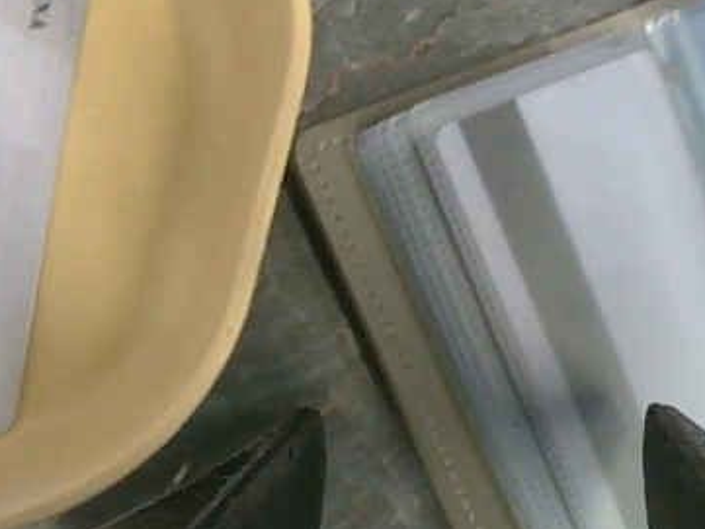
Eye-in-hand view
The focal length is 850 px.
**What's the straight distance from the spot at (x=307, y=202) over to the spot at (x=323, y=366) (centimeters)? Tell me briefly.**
Straight line: 3.0 cm.

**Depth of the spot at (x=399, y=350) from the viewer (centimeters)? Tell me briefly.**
Approximately 15.5 cm.

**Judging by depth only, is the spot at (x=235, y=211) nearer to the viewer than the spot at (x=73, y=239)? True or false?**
true

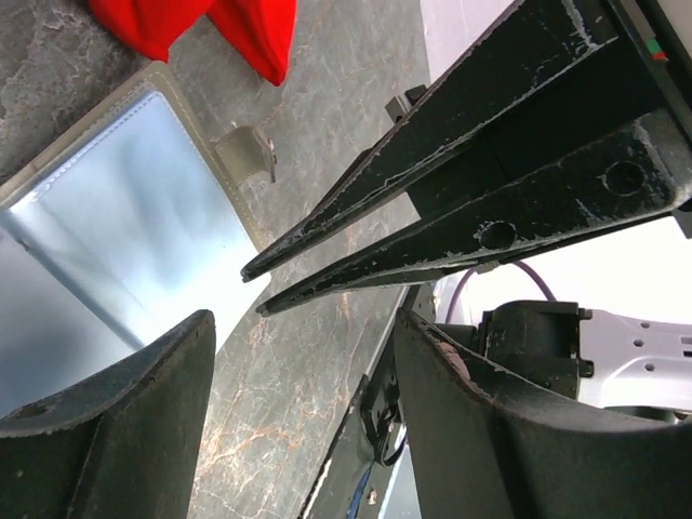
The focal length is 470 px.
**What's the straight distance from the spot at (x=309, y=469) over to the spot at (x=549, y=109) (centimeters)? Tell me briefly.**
Straight line: 24.7 cm.

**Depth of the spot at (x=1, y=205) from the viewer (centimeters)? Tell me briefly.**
Approximately 12.2 cm.

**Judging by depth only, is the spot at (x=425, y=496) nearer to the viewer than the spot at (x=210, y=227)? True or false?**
true

